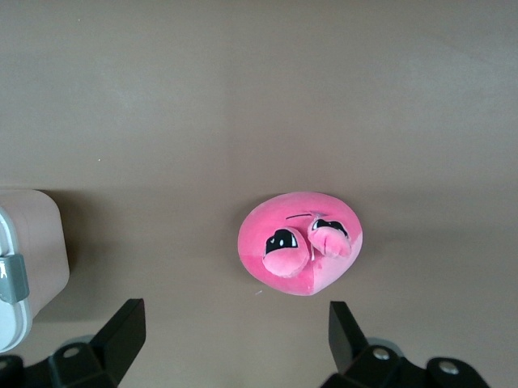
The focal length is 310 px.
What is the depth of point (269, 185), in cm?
53.1
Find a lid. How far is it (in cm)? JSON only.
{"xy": [14, 307], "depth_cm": 42.8}
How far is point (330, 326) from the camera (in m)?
0.15
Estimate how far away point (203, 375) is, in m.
0.60
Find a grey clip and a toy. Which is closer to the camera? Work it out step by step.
Grey clip: pixel (13, 275), depth ≈ 41.4 cm
Toy: pixel (299, 240), depth ≈ 37.0 cm
Compare the depths: 37.0 < 41.4
Closer to the camera: toy
